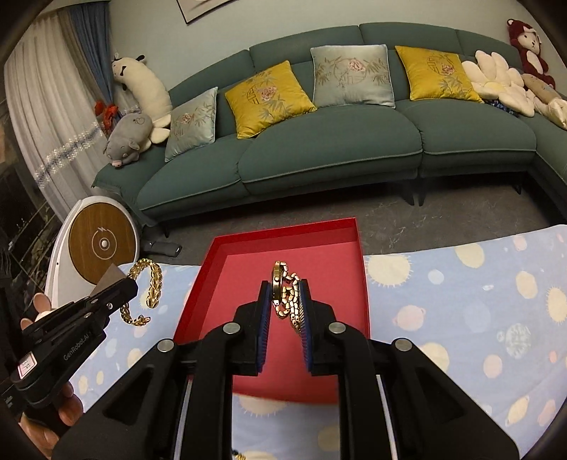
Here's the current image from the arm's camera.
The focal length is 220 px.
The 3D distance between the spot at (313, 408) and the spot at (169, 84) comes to 198.1 centimetres.
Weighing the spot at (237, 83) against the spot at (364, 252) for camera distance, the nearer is the spot at (364, 252).
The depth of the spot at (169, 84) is 127.8 centimetres.
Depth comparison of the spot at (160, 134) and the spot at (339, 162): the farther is the spot at (160, 134).
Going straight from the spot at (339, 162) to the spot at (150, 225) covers 114.3 centimetres.
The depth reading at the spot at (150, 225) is 117.8 centimetres.
